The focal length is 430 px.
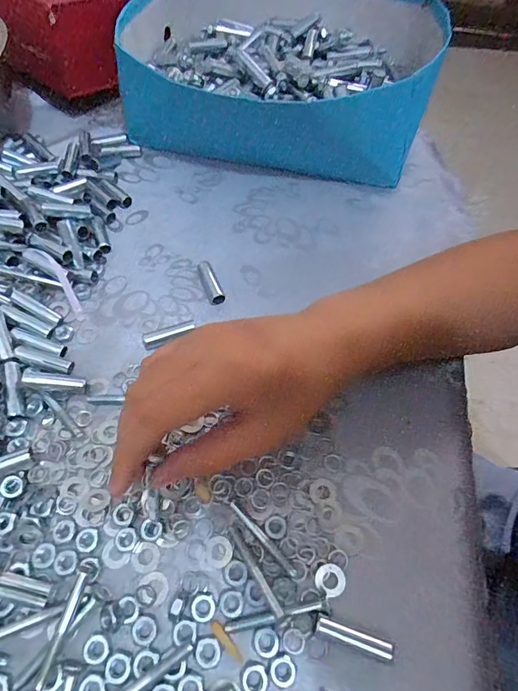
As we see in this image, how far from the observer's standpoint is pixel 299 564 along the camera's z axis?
0.786 ft

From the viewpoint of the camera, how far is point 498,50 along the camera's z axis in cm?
38.7

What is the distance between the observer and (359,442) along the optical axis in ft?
0.92

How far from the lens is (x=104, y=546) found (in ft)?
0.81

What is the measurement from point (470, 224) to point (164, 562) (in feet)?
1.24

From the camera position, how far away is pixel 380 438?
28.0cm

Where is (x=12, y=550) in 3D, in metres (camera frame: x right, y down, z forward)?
(-0.141, 0.117, 0.245)

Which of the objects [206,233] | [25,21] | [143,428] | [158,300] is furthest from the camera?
[25,21]

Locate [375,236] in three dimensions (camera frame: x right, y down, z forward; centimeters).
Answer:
(10.3, -9.6, 38.2)

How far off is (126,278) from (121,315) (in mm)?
37

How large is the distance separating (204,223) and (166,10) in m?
0.27

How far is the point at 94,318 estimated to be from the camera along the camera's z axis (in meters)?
0.34

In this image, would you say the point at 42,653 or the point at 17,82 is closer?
the point at 42,653

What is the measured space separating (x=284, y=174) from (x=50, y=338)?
0.869ft

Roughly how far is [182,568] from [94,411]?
0.381 ft

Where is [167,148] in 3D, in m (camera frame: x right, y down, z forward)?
(-0.093, -0.201, 0.440)

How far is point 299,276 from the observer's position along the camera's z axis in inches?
14.14

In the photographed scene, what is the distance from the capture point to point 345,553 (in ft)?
0.81

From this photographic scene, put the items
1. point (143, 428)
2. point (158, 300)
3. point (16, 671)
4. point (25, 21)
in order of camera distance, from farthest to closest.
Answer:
point (25, 21) > point (158, 300) > point (16, 671) > point (143, 428)

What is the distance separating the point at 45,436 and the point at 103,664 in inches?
5.32

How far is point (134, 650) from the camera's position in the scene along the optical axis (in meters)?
0.22

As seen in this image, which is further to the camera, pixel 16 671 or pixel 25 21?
pixel 25 21

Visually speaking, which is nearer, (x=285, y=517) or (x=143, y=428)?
(x=143, y=428)
